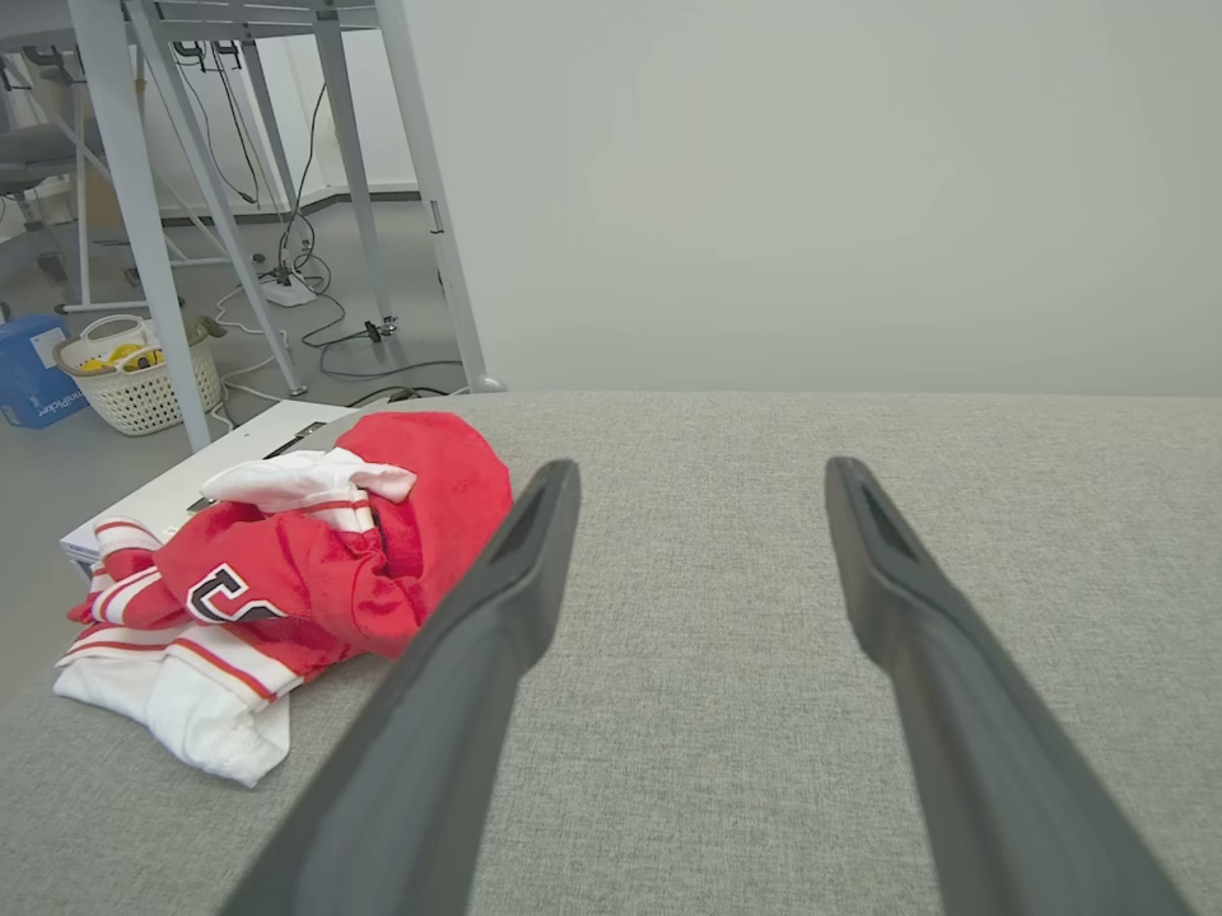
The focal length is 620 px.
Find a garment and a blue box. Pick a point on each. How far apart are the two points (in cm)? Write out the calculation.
Garment: at (301, 580), depth ≈ 24.4 cm
Blue box: at (35, 392), depth ≈ 119.5 cm
Gap in the image plane ≈ 115.2 cm
Depth gap = 119.5 − 24.4 = 95.1 cm
Distance = √(gap in the image plane² + depth gap²) = √(115.2² + 95.1²) = 149.4 cm
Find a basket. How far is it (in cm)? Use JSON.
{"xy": [131, 398], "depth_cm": 113.1}
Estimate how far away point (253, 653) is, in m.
0.25
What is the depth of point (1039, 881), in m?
0.05
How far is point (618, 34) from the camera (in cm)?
54.5
